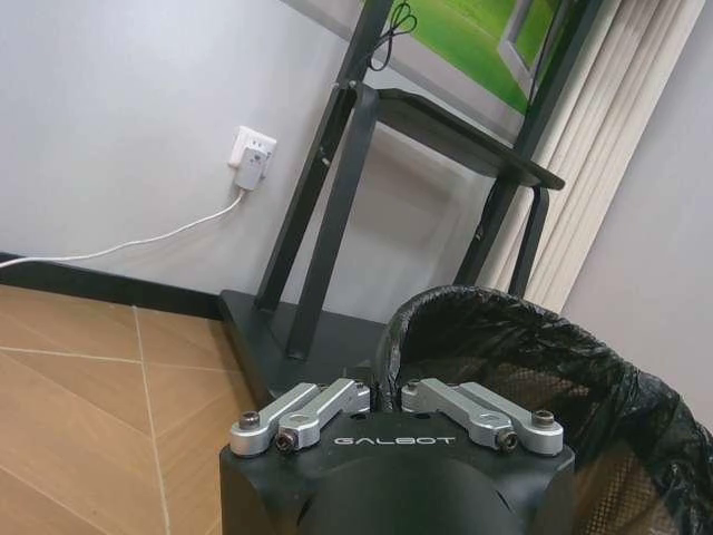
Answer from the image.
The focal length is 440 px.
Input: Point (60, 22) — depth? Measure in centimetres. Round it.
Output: About 72 centimetres from the camera.
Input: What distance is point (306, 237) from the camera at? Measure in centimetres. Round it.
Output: It's 107 centimetres away.
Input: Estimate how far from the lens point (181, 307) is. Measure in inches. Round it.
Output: About 38 inches from the camera.
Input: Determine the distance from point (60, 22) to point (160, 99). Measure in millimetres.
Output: It comes to 180 millimetres.
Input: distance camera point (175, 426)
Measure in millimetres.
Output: Maybe 619 millimetres.
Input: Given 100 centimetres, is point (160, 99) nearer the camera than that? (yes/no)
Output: yes
